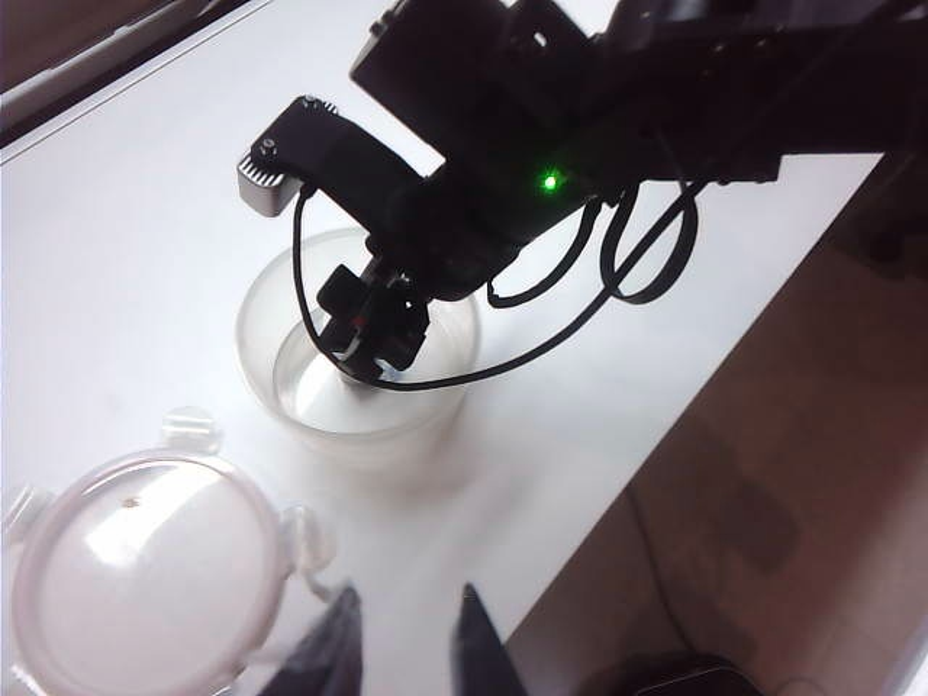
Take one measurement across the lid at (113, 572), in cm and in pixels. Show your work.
Physical size ≈ 16.5 cm
Endpoints: (15, 572), (289, 572)
Size in pixels = 289 - 15 = 274 px
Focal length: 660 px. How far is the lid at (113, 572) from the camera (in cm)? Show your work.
Depth = focal length * physical size / size in pixels = 660 * 16.5 / 274 = 39.7 cm
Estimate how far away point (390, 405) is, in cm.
47.7
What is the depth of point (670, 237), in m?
0.560
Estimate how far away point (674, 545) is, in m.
1.160
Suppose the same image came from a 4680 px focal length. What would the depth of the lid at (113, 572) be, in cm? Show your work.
Depth = focal length * physical size / size in pixels = 4680 * 16.5 / 274 = 281.8 cm
